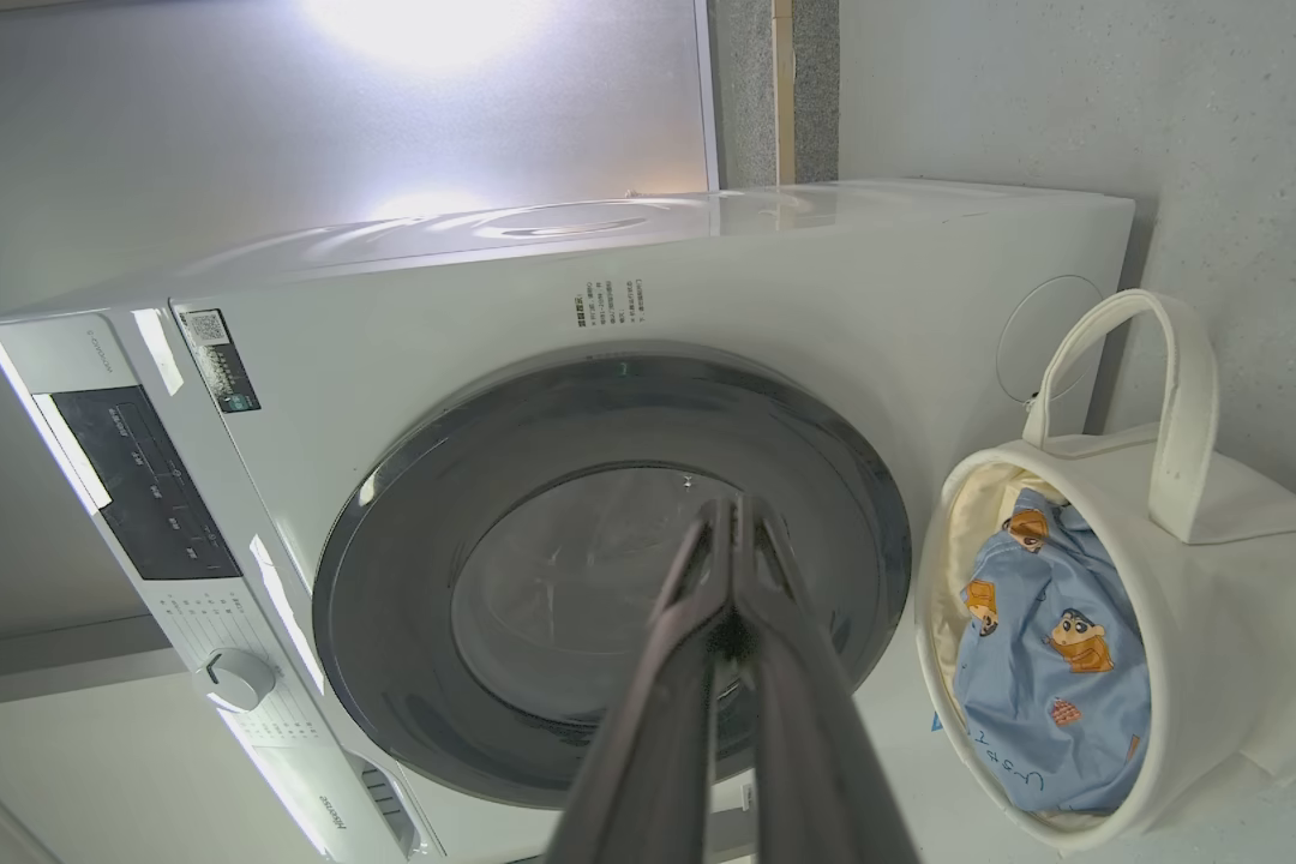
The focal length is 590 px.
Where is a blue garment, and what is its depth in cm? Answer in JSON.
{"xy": [1051, 682], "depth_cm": 42.2}
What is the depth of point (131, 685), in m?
1.104
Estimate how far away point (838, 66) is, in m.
0.984
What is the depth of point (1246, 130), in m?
0.411
